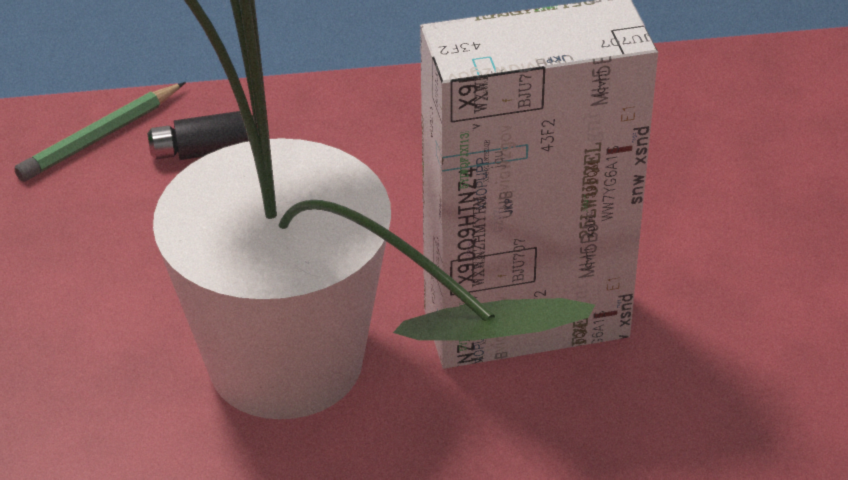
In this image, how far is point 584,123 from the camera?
724 mm

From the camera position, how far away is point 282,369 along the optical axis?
29.70 inches

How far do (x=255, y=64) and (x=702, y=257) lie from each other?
26.9cm

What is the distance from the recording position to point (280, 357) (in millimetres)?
747

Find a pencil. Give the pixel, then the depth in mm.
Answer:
[93,133], 917 mm

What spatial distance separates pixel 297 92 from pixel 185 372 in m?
0.204

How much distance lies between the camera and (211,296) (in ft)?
2.367

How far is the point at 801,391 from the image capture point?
794 mm

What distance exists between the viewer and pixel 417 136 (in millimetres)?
924

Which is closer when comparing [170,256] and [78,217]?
[170,256]

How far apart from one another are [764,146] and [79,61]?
1374mm

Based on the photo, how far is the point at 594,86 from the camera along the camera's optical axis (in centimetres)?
71.2

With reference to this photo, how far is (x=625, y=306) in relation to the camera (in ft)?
2.636

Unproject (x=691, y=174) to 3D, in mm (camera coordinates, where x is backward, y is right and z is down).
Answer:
(-901, 134, -33)

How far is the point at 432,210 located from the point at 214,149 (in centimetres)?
18.0

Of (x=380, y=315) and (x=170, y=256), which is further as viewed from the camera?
(x=380, y=315)

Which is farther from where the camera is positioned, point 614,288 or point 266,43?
point 266,43

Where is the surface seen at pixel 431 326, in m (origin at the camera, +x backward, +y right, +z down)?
(-0.642, 0.003, 0.031)
